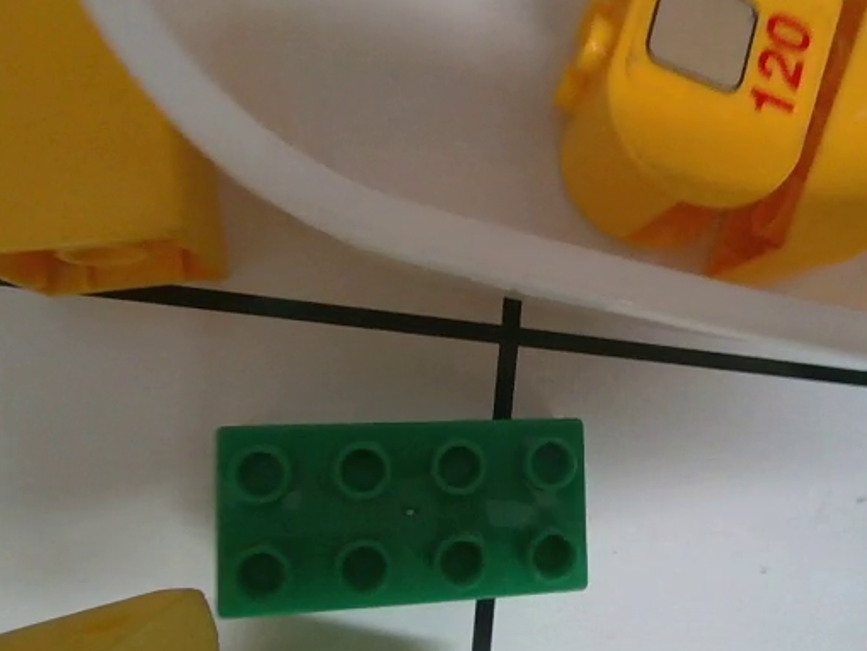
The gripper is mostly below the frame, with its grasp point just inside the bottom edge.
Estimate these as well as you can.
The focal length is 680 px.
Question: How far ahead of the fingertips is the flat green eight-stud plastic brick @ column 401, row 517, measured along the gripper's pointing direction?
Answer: 2.4 cm

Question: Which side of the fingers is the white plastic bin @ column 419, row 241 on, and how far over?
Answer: 1.4 cm left

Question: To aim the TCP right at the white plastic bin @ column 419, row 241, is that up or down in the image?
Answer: up

